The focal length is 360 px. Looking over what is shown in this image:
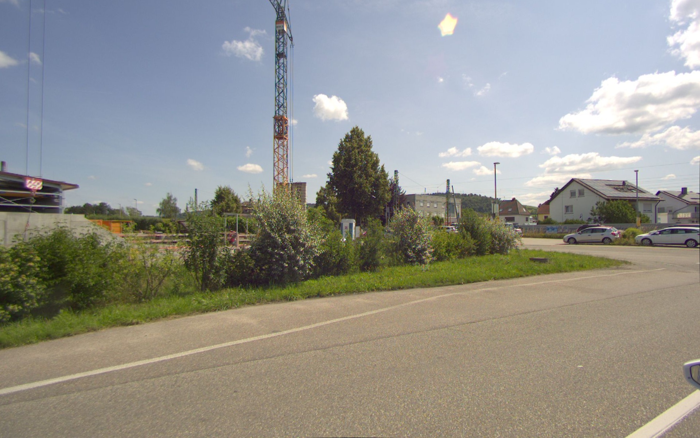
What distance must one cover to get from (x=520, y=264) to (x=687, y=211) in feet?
261

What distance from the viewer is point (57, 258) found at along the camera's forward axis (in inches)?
271

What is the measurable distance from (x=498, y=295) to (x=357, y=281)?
12.9 ft

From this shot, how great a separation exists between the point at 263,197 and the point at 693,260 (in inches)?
788

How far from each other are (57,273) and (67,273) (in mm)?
443

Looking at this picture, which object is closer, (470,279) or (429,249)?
(470,279)

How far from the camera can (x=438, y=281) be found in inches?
441

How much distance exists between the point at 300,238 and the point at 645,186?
270 feet

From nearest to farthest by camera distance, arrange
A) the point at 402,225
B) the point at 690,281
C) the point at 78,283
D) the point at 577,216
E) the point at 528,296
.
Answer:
the point at 78,283
the point at 528,296
the point at 690,281
the point at 402,225
the point at 577,216

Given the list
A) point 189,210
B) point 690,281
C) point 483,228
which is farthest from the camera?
point 483,228

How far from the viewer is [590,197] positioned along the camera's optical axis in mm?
62461

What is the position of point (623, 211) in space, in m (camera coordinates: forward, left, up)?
(54.20, -40.87, 1.51)

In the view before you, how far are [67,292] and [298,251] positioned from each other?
5.18 m

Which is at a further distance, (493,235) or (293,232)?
(493,235)

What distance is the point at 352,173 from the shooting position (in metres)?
34.6

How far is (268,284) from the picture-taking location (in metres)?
10.1

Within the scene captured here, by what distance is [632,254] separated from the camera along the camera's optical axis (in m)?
20.8

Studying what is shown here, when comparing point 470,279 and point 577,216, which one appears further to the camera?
point 577,216

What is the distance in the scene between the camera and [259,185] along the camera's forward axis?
1031 centimetres

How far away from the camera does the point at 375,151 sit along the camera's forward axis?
3650 centimetres

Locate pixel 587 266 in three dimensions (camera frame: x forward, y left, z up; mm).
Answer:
(14879, -9737, -1805)

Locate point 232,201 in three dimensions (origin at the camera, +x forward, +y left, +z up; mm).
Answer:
(53786, 18032, 2865)

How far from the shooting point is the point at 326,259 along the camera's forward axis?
12.1 m
